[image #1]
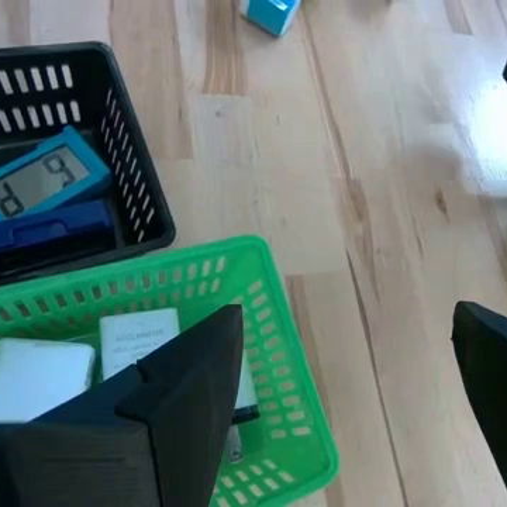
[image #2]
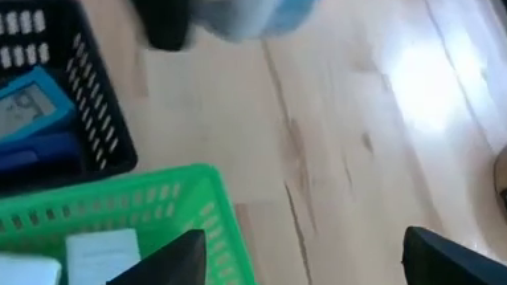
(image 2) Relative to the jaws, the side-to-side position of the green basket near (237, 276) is three centimetres left.
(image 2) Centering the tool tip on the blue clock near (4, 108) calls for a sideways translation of sixteen centimetres left.
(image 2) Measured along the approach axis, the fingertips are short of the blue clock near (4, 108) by fourteen centimetres.
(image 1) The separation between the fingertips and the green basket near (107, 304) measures fourteen centimetres.
